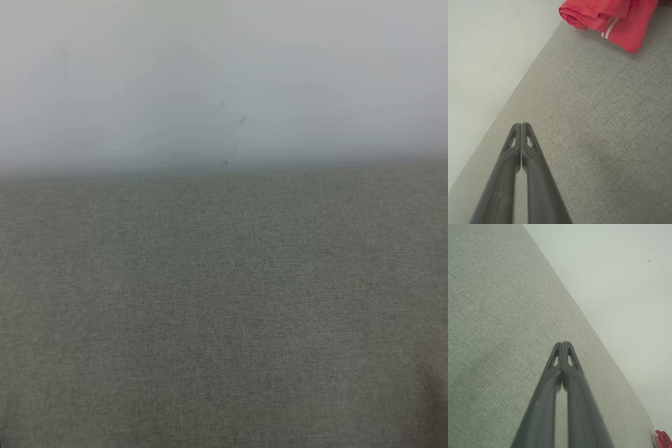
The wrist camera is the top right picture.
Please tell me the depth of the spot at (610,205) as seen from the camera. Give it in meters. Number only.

0.147

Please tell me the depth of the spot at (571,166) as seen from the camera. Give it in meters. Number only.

0.190

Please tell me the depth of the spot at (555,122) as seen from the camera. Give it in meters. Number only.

0.246

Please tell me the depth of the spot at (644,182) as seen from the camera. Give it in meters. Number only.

0.140

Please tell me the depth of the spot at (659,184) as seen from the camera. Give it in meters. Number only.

0.133

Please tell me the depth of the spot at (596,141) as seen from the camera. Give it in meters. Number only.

0.184

